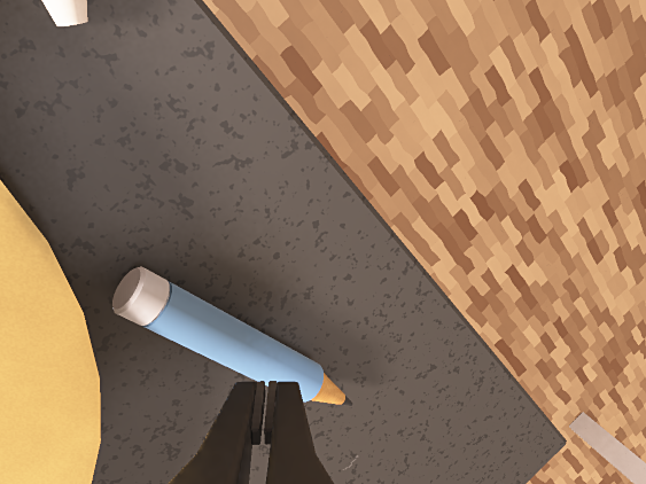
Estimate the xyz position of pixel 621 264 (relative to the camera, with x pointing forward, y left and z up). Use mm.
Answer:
(1714, -889, -67)

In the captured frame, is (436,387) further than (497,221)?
No

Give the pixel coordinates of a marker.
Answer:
(218, 335)

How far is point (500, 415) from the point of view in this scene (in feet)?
0.90

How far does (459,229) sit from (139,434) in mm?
1256

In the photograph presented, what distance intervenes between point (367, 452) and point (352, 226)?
0.11m

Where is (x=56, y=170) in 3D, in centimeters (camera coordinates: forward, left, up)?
(14.8, 6.8, 1.8)

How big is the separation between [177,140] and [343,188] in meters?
0.06

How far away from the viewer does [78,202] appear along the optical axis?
0.15 meters

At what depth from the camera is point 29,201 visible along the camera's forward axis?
148 millimetres

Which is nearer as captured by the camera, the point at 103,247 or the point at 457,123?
the point at 103,247

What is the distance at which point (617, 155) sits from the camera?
1.51 meters

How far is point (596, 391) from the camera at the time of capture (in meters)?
1.95

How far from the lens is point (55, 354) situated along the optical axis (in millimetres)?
148

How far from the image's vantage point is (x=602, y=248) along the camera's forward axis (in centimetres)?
164.5

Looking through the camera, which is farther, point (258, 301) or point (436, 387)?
point (436, 387)

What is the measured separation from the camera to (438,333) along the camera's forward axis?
9.17 inches

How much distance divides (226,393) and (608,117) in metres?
1.49
